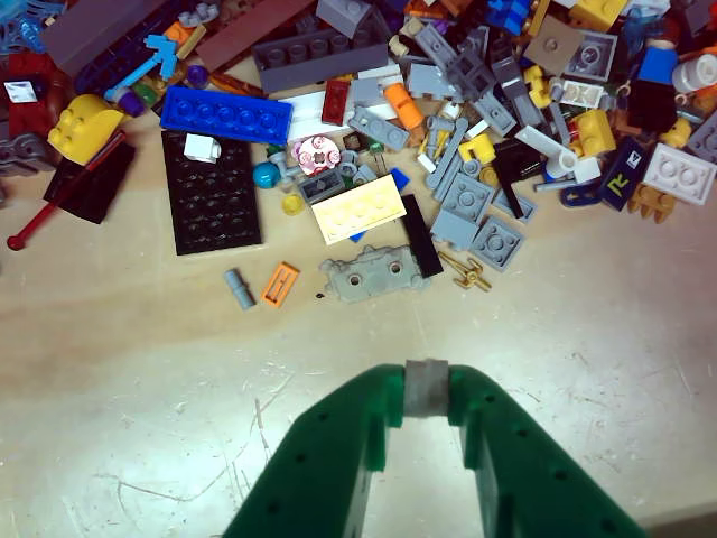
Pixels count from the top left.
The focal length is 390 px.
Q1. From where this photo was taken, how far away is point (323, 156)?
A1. Approximately 15.4 cm.

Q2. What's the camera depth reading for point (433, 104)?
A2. Approximately 15.5 cm.

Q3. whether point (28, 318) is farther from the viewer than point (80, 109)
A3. Yes.

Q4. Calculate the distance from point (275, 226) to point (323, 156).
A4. Approximately 3.5 cm.

